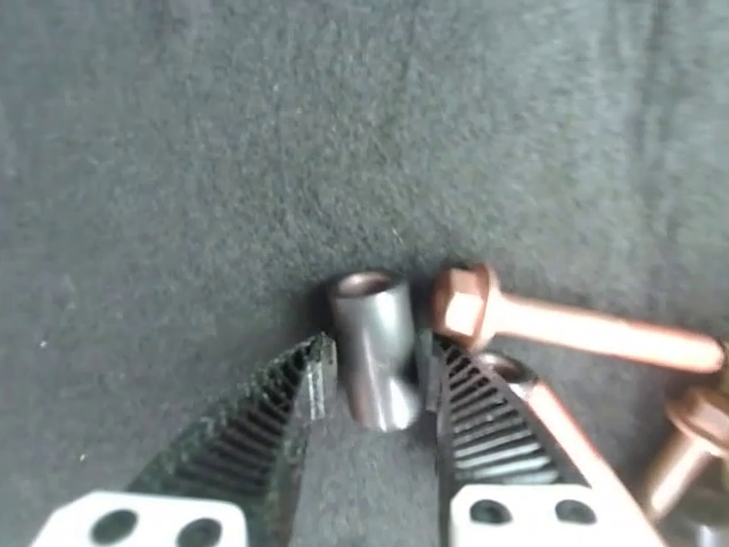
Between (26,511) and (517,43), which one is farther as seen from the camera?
(26,511)

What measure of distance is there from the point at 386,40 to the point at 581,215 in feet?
0.209

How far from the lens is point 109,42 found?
0.372 ft

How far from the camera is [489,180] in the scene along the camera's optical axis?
0.414 feet

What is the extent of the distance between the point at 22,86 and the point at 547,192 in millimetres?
123

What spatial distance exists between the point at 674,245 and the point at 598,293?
0.022 metres

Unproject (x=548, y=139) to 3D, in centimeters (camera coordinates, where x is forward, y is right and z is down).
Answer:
(12.4, 4.5, -3.0)

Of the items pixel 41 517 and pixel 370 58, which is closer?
pixel 370 58

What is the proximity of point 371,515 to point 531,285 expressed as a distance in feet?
0.276

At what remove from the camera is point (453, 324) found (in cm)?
12.7

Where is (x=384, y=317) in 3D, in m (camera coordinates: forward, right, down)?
(0.125, 0.006, 0.012)

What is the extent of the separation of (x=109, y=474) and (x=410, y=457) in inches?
3.36

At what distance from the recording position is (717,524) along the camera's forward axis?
145mm

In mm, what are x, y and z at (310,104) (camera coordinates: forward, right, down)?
(118, -11, -37)

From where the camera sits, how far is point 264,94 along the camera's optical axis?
0.385 feet

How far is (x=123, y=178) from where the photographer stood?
12.1 centimetres

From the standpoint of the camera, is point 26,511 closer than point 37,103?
No

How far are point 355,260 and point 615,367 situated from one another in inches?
3.17

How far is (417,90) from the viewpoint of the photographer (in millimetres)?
119

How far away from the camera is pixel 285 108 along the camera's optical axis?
0.389 feet

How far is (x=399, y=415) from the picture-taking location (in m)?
0.129
